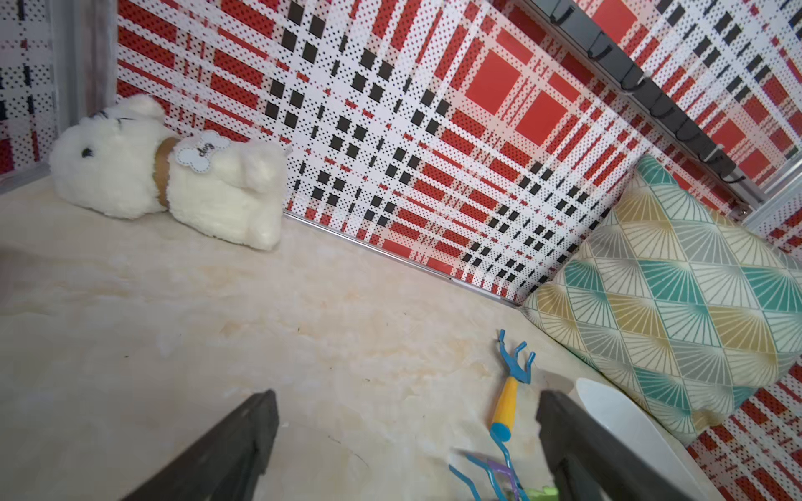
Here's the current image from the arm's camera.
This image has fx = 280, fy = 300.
Operator: How far does the yellow handle at [502, 423] sit to either side of the jaws (cm)? A rough figure will do. Positive means right.
Robot: +12
Operator: What forward distance along the approach axis separates the fingertips from the yellow handle at [502, 423] (cm)? A rough figure will do.
Robot: 16
